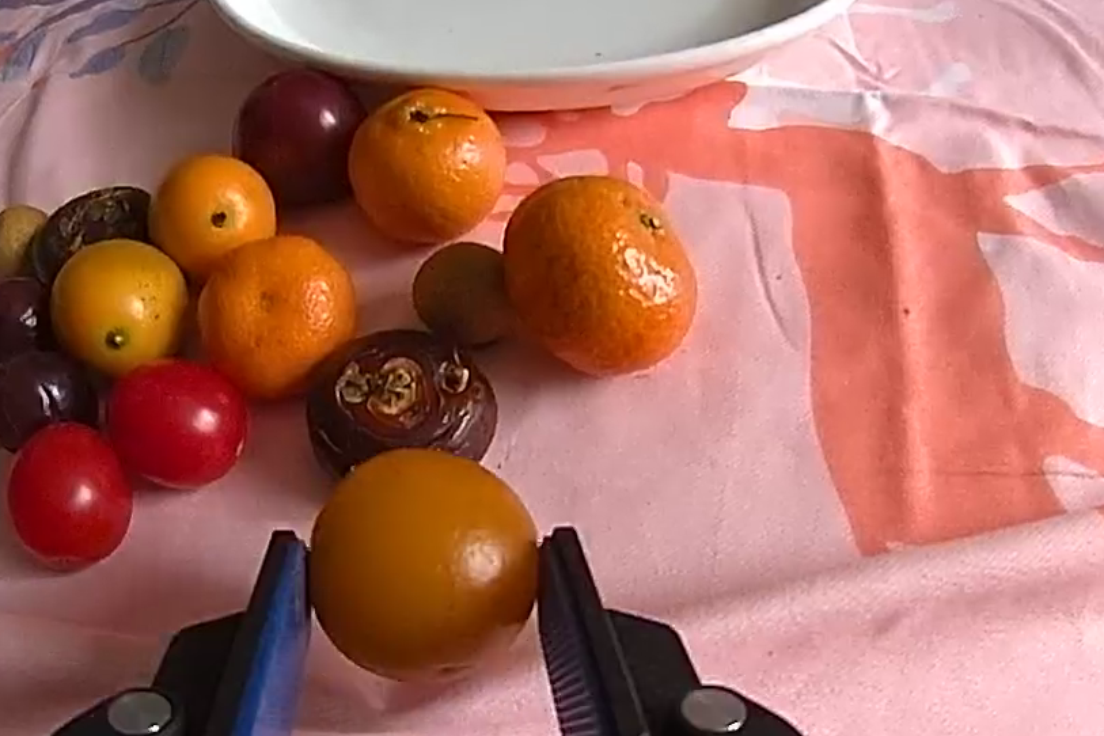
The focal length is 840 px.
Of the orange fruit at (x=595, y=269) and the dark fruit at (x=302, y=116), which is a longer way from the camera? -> The dark fruit
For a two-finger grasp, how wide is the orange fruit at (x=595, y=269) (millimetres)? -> 38 millimetres
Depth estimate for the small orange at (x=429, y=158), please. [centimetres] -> 20.0 centimetres
